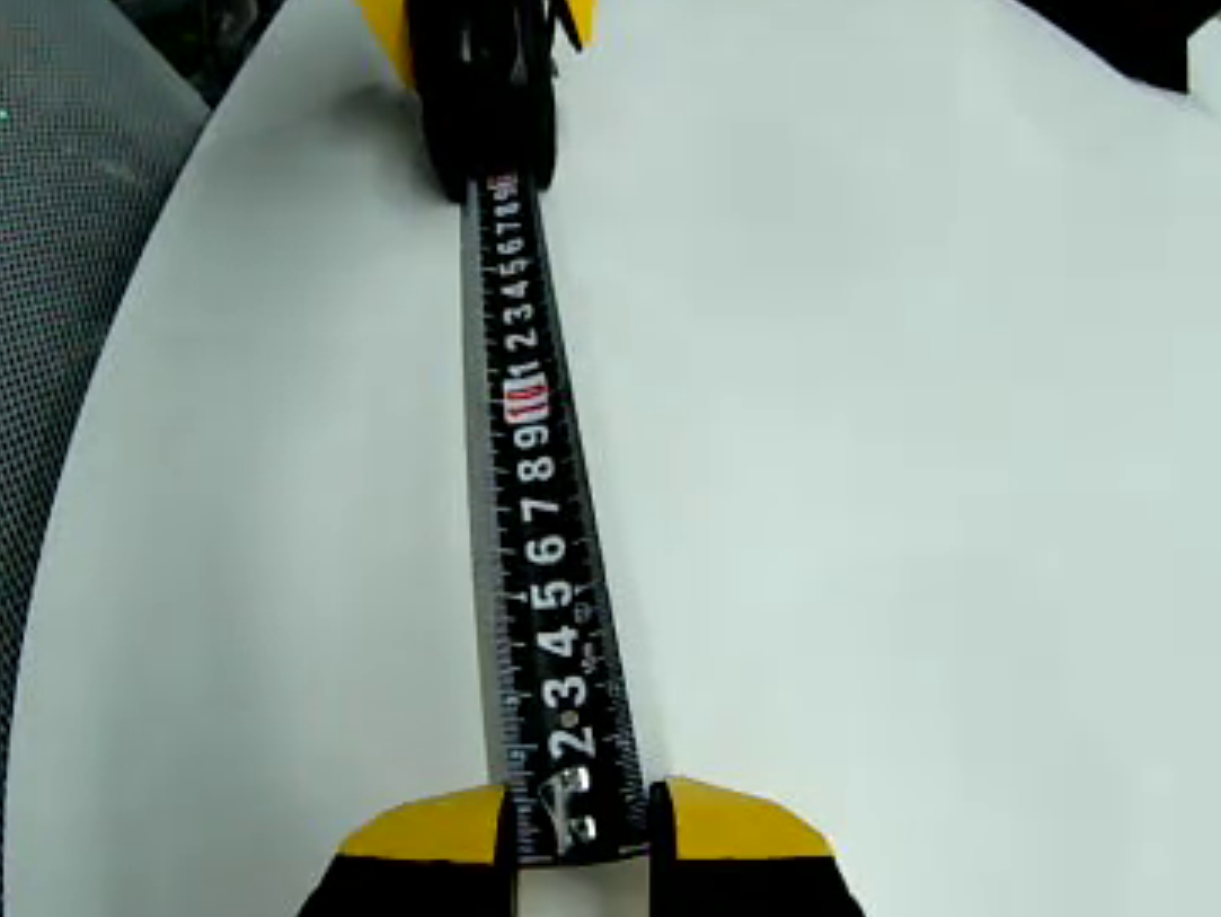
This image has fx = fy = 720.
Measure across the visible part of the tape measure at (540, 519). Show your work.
True size ≈ 2.5 cm
Endpoints: (475, 532), (588, 511)
Size in the image = √((588 − 475)² + (532 − 511)²) = 115 px
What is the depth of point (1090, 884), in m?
0.102
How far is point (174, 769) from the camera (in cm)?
12.8
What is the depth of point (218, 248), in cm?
23.1
